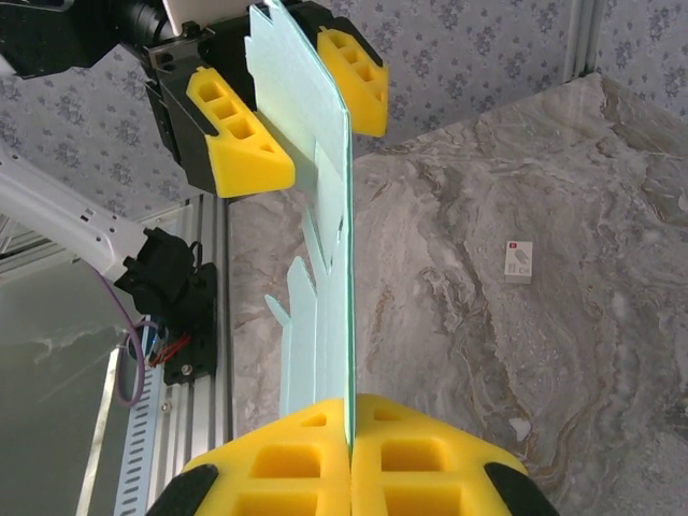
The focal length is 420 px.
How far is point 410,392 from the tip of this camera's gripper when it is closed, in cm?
38.2

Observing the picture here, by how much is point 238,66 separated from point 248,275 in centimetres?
44.4

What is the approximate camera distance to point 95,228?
455 mm

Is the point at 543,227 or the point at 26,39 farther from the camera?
the point at 543,227

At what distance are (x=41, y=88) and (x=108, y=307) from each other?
1.153ft

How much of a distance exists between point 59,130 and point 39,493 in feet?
1.757

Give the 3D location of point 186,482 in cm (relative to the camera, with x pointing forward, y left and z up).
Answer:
(6.0, 2.3, -3.2)

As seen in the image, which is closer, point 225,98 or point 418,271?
point 225,98

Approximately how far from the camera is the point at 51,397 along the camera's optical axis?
1.912 feet

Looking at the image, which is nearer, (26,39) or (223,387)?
(26,39)

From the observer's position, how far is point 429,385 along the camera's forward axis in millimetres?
452

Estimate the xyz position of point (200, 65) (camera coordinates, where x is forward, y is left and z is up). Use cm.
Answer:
(19.8, 6.9, 9.2)

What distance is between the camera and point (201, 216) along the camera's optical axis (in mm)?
777

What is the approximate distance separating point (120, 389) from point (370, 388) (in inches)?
13.56

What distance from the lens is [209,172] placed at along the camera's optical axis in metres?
0.196

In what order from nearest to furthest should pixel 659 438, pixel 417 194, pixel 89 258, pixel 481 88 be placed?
1. pixel 659 438
2. pixel 89 258
3. pixel 417 194
4. pixel 481 88

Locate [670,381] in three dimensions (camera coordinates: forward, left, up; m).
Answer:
(0.392, -0.306, -0.116)

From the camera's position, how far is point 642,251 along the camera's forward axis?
490 mm

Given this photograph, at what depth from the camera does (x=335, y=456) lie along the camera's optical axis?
2.62 inches

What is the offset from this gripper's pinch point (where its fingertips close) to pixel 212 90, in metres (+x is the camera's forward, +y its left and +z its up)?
(0.102, 0.063, 0.114)

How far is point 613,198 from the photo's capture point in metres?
0.551

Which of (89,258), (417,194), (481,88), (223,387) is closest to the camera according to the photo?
(89,258)

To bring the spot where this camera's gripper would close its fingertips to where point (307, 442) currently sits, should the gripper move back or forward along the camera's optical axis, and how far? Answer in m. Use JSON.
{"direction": "back", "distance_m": 0.022}

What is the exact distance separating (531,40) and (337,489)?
886 mm

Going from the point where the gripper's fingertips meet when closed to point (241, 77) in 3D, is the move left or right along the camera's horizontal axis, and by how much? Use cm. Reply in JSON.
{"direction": "left", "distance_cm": 5.9}

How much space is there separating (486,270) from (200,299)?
0.381m

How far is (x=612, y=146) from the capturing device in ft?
2.014
